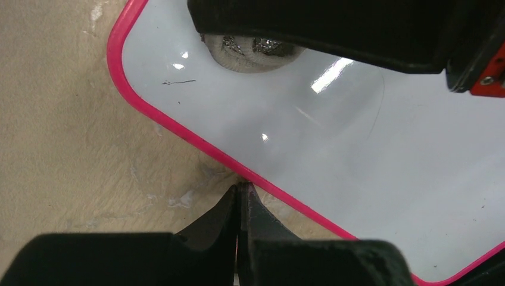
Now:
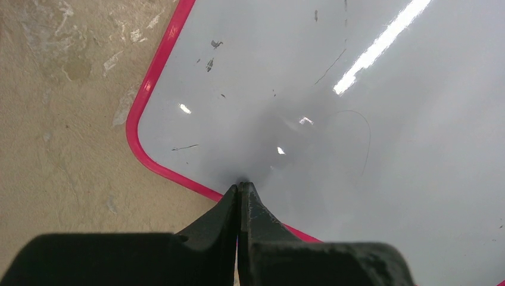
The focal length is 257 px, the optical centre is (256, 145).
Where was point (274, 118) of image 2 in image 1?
hidden
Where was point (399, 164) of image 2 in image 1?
[473, 107]
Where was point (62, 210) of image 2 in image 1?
[93, 125]
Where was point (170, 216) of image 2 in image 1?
[226, 145]
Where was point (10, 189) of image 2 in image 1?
[27, 86]
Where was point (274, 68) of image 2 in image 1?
out of view
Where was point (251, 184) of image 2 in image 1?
on the gripper
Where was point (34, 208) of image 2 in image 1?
[55, 119]
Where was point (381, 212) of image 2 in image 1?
[441, 160]
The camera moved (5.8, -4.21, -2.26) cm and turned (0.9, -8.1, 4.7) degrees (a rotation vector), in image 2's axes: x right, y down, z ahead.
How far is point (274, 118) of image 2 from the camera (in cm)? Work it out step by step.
In image 1: hidden, so can't triangulate
Depth by eye ≈ 13.6 cm
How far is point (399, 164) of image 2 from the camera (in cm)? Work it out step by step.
In image 1: (473, 107)
Lens distortion: small
With the camera's turn undone = (473, 107) rotated by (-0.9, 8.1, -4.7) degrees = (539, 84)
Disparity in x = 539 - 399 = 140 px
Pixels from centre = 539 - 256 = 283 px
Depth = (focal length * move right - pixels from centre * move ahead) / disparity = (257 * 5.8 - 283 * (-2.26)) / 140 = (1490.6 - (-639.58)) / 140 = 2130.18 / 140 = 15.2 cm
